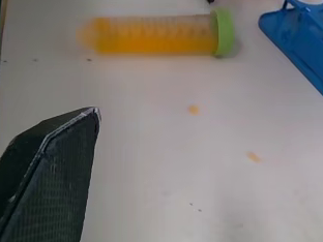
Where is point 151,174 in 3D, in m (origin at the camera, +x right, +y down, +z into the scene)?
(-0.005, 0.030, 0.239)

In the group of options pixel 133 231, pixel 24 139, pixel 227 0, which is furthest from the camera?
pixel 227 0

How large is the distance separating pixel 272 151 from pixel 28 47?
0.621 feet

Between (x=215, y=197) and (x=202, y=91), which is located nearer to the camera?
(x=215, y=197)

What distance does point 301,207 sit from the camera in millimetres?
228

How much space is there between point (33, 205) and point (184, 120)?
204 mm

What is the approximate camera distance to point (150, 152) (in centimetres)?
24.9

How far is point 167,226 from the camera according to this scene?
8.58 inches

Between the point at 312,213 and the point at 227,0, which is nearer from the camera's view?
the point at 312,213

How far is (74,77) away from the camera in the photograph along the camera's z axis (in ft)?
0.943

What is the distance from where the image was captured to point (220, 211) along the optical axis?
225 mm

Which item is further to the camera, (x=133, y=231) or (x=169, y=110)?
(x=169, y=110)

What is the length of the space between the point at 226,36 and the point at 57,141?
0.799ft

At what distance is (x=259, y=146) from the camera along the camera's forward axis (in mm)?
257

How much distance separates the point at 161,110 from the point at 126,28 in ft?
0.229

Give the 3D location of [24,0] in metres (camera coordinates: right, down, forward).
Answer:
(-0.111, -0.099, 0.341)

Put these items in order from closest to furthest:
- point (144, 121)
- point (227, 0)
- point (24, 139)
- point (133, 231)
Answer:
point (24, 139), point (133, 231), point (144, 121), point (227, 0)

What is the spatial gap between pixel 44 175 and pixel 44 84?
0.222 m

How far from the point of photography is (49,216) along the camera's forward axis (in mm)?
72

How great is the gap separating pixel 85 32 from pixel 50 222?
262 mm

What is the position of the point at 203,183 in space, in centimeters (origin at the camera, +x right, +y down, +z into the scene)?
(2.4, 3.6, 23.6)

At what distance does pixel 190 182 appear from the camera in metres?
0.236

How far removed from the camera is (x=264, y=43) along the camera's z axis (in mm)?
328
